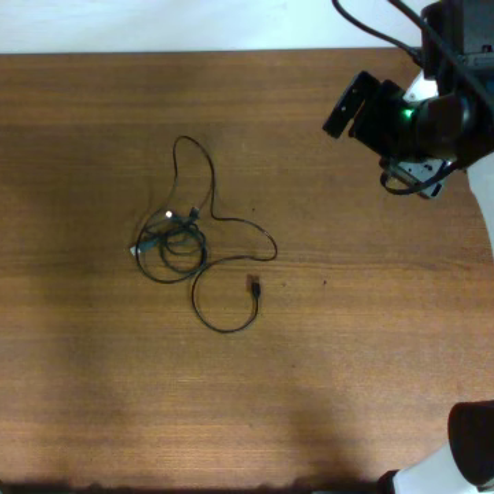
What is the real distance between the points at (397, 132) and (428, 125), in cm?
4.9
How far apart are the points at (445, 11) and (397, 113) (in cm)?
10.7
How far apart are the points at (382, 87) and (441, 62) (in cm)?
9.3
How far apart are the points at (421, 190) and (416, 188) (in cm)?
0.9
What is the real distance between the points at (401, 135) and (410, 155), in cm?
2.3
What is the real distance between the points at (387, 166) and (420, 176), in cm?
3.3
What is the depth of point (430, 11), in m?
0.524
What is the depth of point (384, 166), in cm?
63.6
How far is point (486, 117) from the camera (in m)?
0.441
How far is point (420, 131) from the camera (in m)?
0.552
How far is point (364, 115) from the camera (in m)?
0.610
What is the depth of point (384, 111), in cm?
61.3
